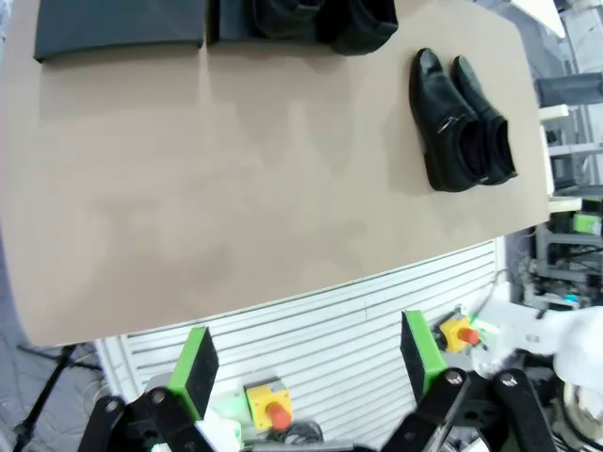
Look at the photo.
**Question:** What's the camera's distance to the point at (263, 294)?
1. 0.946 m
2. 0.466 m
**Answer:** 2.

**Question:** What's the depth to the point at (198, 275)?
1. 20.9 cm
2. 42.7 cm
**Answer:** 2.

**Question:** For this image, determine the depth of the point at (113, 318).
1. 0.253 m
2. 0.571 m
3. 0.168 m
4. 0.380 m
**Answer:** 4.

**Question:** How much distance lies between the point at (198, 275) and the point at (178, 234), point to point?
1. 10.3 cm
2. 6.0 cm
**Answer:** 2.

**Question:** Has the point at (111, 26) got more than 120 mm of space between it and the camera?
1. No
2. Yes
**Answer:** 2.

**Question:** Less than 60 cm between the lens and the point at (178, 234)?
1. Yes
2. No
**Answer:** 1.

